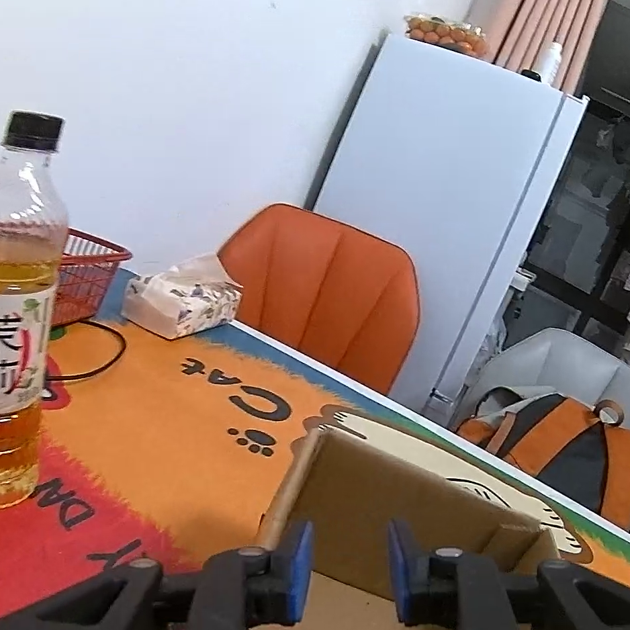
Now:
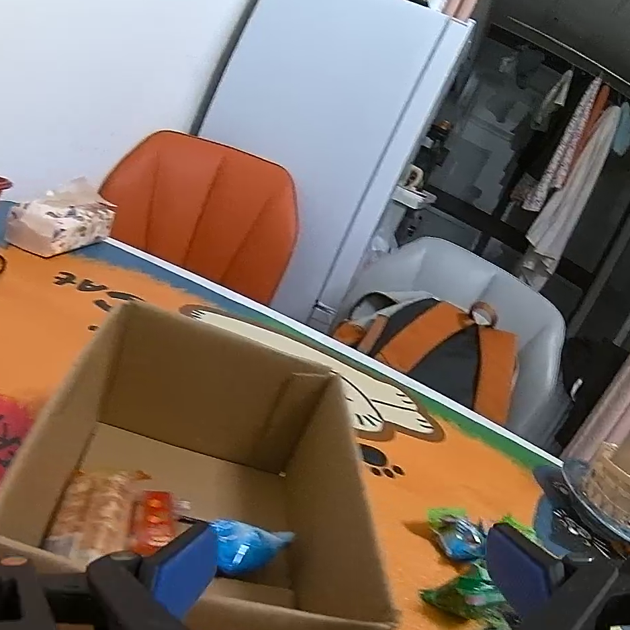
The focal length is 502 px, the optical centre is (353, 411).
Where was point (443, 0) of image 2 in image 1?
[552, 74]
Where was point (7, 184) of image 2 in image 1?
[127, 254]
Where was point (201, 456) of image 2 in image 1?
[373, 599]
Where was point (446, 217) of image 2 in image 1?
[546, 297]
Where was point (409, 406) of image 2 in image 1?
[556, 522]
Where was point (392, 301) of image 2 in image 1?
[518, 397]
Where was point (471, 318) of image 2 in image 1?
[596, 416]
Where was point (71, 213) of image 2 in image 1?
[197, 292]
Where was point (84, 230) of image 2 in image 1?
[211, 312]
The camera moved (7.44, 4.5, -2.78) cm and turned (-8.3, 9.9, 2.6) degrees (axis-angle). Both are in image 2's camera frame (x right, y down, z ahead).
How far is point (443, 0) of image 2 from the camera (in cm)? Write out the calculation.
Same point in image 1: (552, 74)
Lens distortion: too large to triangulate
Estimated depth ≈ 104.2 cm
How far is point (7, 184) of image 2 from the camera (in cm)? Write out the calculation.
Same point in image 1: (127, 254)
Lens distortion: too large to triangulate
Estimated depth ≈ 45.7 cm
